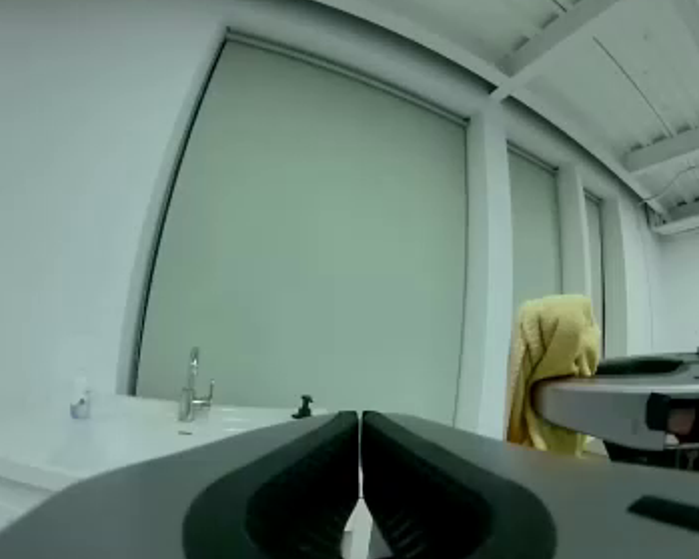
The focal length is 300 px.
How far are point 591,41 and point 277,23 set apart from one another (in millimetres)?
1926

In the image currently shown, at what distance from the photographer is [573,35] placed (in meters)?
1.135

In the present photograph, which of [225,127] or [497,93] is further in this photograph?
[497,93]

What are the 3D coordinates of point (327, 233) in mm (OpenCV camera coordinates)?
(-105, -218, 1413)

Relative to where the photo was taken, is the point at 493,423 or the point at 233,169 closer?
the point at 233,169

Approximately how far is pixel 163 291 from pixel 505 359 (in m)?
1.738

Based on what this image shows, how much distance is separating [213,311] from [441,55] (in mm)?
1987

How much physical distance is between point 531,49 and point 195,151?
2.002 meters

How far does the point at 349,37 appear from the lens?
137.2cm

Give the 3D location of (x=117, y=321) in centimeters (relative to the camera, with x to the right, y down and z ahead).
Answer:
(-81.5, 15.7, 91.8)

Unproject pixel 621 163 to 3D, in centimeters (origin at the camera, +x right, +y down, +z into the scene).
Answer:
(254.2, -105.2, 211.8)

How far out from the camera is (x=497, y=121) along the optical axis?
175.1 centimetres

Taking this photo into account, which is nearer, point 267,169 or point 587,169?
point 267,169

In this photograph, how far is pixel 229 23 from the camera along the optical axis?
1240mm

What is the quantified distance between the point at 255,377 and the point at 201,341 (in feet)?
0.884

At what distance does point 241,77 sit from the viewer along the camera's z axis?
1.316 meters

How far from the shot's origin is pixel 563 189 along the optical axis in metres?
2.132

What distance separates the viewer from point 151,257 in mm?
1107

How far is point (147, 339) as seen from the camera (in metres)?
1.083

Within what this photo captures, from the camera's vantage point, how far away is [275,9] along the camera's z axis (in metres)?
1.236

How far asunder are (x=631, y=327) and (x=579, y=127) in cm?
187.1

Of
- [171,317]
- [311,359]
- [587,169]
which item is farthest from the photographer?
[587,169]

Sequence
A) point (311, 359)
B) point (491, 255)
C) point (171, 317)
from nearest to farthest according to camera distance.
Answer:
point (171, 317) < point (311, 359) < point (491, 255)
